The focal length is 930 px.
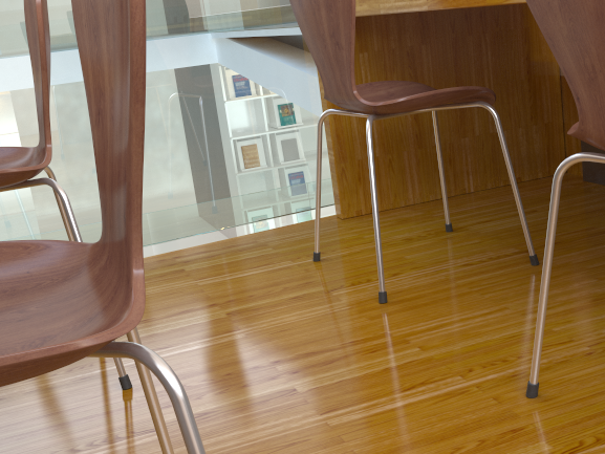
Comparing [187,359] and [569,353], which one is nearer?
[569,353]

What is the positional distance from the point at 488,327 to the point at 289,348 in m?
0.36

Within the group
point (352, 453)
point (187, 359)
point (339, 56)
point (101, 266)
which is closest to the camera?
point (101, 266)

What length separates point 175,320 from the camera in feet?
6.41

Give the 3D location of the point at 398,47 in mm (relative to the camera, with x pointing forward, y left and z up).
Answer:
(2610, -272, 505)

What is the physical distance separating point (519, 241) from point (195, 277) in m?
0.78

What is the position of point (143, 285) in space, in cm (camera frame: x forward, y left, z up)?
(71, 12, -4)

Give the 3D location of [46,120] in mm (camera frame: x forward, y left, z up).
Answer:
(1605, 425, 179)

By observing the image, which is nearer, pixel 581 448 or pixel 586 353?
pixel 581 448

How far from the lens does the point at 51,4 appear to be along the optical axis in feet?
7.60

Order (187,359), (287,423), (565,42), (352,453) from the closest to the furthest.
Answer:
(565,42), (352,453), (287,423), (187,359)

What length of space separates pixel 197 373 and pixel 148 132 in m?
0.98

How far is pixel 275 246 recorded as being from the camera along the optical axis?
245cm

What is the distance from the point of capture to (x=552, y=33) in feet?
3.77

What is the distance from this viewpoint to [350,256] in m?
2.25

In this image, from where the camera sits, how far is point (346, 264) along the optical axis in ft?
7.16

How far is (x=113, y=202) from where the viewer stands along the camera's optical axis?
796 mm

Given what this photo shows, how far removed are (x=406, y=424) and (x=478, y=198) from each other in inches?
57.0

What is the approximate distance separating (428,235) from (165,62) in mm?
810

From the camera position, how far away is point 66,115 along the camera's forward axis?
7.77 ft

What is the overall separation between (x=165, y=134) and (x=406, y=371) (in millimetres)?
1196

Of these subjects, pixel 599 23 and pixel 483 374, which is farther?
pixel 483 374

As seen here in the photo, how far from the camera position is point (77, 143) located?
239cm
